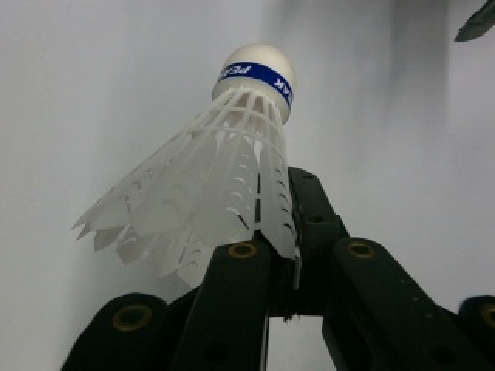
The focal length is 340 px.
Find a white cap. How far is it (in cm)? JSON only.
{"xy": [259, 68], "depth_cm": 8.9}
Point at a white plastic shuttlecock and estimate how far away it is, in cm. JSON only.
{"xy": [225, 204], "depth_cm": 8.2}
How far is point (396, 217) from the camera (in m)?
0.215
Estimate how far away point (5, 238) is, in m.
0.220
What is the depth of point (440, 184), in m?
0.218
